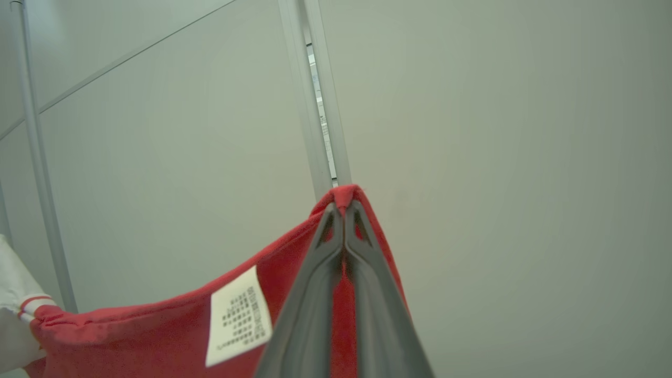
Query: Need to know if pixel (432, 340) is further from the camera than pixel (585, 126).
Result: Yes.
Query: Range to pixel (473, 211) (millimetres)?
Result: 452mm.
Query: camera to pixel (622, 134) distance pls
Use millimetres.
Result: 375mm.
Query: Which lies at the greater depth: pixel (85, 117) or pixel (602, 292)?
Result: Pixel (85, 117).
Query: What is the direct line distance between pixel (432, 340) and pixel (473, 211) (millimetres)?
Result: 257mm.
Query: How far off is pixel (382, 47) from whoever took this picture (millimetres)?
Result: 472mm.
